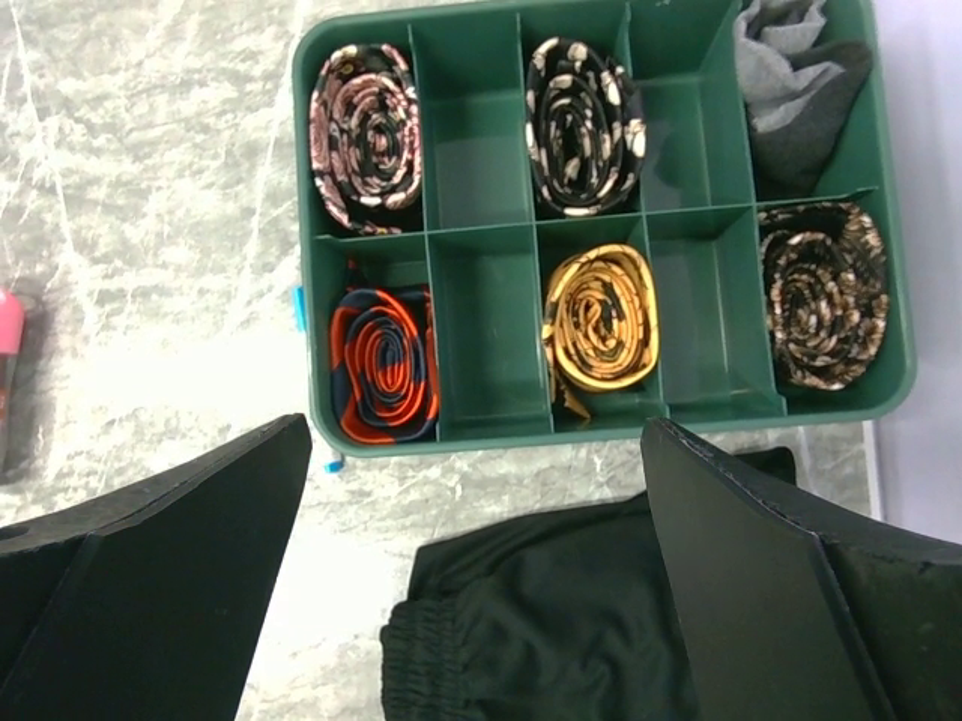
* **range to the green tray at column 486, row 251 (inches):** 14.7
